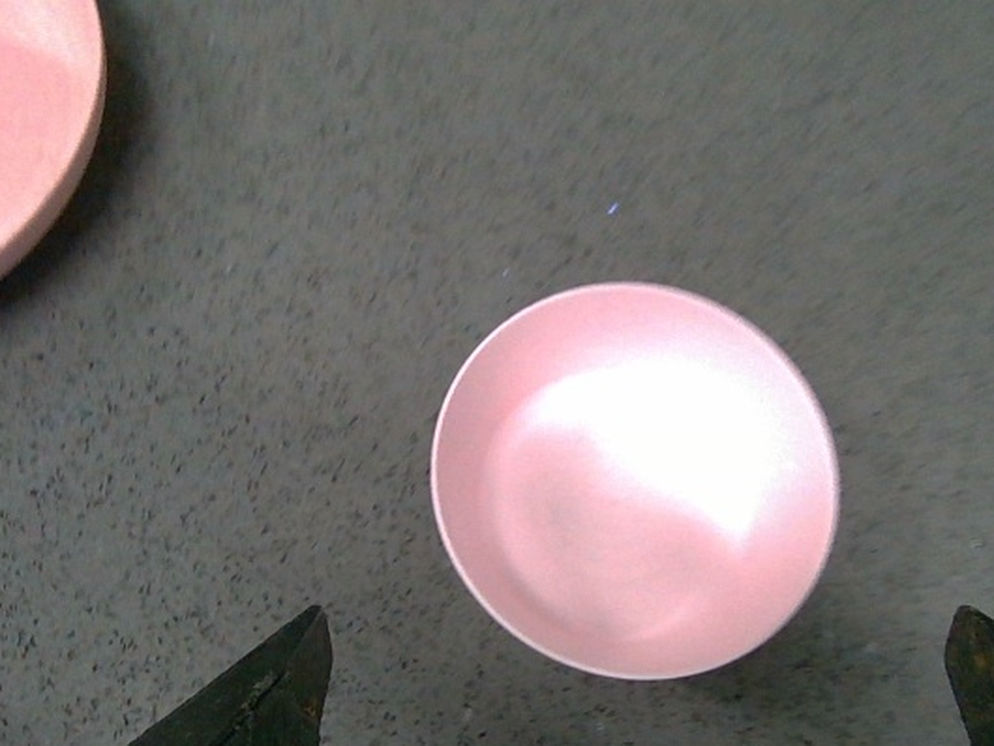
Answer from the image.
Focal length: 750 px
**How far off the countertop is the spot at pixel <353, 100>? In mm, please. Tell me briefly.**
Its height is 0 mm.

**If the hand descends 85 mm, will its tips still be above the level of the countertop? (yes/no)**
Yes

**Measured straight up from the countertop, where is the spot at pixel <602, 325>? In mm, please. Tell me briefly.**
It's 32 mm up.

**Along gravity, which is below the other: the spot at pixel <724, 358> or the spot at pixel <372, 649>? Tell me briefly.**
It's the spot at pixel <372, 649>.

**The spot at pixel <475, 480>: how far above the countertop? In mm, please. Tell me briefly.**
It's 19 mm up.

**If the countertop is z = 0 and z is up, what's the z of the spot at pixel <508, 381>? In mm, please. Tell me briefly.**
Its height is 28 mm.

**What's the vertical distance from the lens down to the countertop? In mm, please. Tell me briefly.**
It's 249 mm up.

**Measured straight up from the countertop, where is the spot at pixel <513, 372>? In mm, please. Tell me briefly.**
Its height is 30 mm.

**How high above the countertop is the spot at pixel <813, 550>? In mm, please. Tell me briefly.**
Its height is 40 mm.

